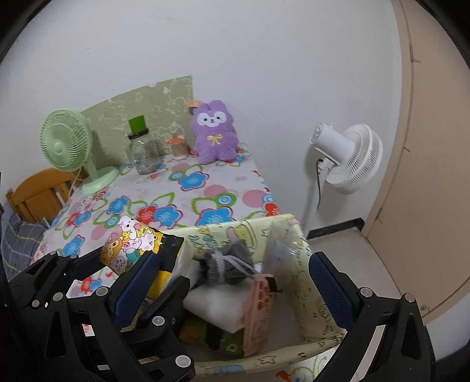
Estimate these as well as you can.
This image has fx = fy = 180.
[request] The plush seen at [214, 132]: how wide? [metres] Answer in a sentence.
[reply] Width-wise, the plush seen at [214, 132] comes in at 0.134 m.
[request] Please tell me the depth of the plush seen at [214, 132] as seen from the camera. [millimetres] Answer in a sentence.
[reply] Looking through the camera, the plush seen at [214, 132] is about 519 mm away.
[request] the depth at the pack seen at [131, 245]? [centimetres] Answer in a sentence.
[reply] The pack seen at [131, 245] sits 12.3 cm from the camera.
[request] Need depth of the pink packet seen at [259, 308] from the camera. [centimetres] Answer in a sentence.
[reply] In this image, the depth of the pink packet seen at [259, 308] is roughly 15.5 cm.
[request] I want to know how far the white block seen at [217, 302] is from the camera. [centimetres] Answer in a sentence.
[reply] The camera sees the white block seen at [217, 302] at a depth of 16.4 cm.
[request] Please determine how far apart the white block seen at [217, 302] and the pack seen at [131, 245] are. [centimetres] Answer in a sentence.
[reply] The vector from the white block seen at [217, 302] to the pack seen at [131, 245] has a length of 10.2 cm.
